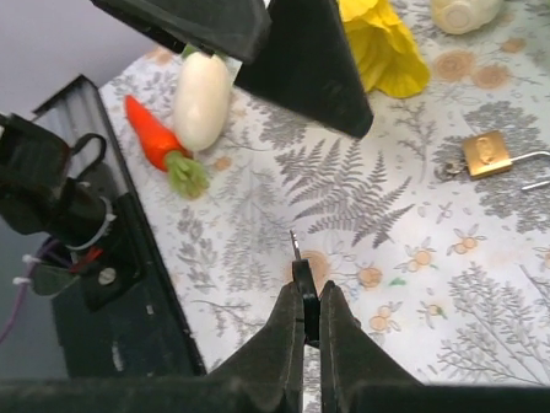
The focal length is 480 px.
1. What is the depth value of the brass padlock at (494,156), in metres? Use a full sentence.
From the lens, the brass padlock at (494,156) is about 0.367 metres away.
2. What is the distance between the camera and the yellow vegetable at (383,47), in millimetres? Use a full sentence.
From where the picture was taken, the yellow vegetable at (383,47) is about 453 millimetres away.
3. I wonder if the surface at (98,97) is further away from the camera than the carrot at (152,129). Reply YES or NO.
YES.
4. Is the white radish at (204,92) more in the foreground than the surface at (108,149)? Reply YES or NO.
YES.
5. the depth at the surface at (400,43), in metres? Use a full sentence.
Measured from the camera, the surface at (400,43) is 0.421 metres away.
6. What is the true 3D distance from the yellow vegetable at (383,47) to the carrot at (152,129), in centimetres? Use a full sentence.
distance from the yellow vegetable at (383,47) to the carrot at (152,129) is roughly 26.0 centimetres
